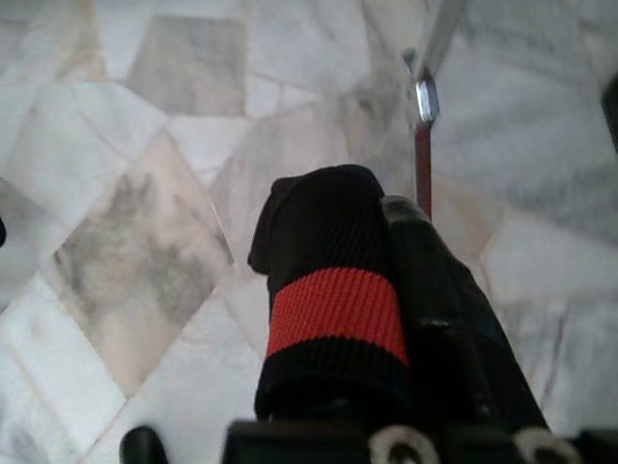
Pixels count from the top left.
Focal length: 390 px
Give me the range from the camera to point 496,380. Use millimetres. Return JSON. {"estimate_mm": 78}
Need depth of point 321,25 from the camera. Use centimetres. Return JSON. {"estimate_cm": 85}
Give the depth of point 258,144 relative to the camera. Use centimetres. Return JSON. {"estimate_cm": 78}
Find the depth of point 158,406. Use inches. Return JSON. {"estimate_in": 26}
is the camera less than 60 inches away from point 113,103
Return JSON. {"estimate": true}
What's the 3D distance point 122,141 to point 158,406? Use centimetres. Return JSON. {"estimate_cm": 53}
